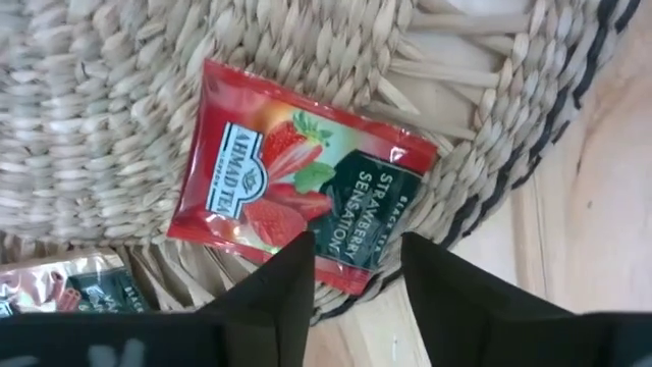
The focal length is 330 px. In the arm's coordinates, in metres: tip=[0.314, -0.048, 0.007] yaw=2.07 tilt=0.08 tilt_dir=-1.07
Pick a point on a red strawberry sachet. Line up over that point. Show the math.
Red strawberry sachet: at (295, 199)
Going straight down, the gripper lands at: (359, 231)
Error right in the image ≈ -0.022 m
Error up in the image ≈ 0.012 m
Image right, in the arm's axes = (cos(yaw), sin(yaw)) = (cos(2.07), sin(2.07)) = (-0.479, 0.878)
Image up, in the arm's axes = (-sin(yaw), cos(yaw)) = (-0.878, -0.479)
Move = error right * image right + error up * image up = -0.022 * (-0.479, 0.878) + 0.012 * (-0.878, -0.479) = (0.000, -0.025) m
New position = tip + move = (0.314, -0.048) + (0.000, -0.025) = (0.314, -0.073) m
Distance to move = sqrt(0.000^2 + (-0.025)^2) = 0.025 m
Already lined up (within 0.02 m)? 0.025 >= 0.02, so no
